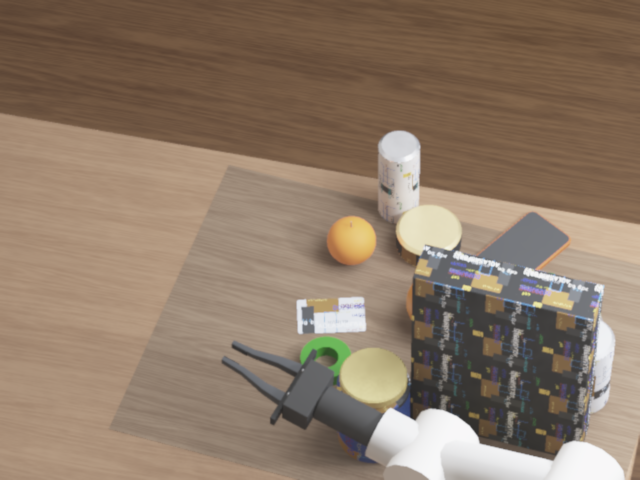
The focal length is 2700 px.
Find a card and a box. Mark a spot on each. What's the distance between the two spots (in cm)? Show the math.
Card: pixel (331, 315), depth ≈ 345.8 cm
Box: pixel (504, 348), depth ≈ 318.1 cm
Offset in the image plane ≈ 20.5 cm
Depth offset = 345.8 - 318.1 = 27.7 cm
Distance = √(offset in the image plane² + depth offset²) = √(20.5² + 27.7²) = 34.5 cm
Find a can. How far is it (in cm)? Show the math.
Position in the image: (398, 174)
Edges: (378, 177), (418, 177)
Apparent size = 418 - 378 = 40 px
Physical size ≈ 5.2 cm
Depth = focal length · physical size / apparent size = 2700 · 5.2 / 40 = 351.0 cm
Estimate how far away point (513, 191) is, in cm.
454.3
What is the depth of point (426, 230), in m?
3.499
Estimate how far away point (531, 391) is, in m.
3.231
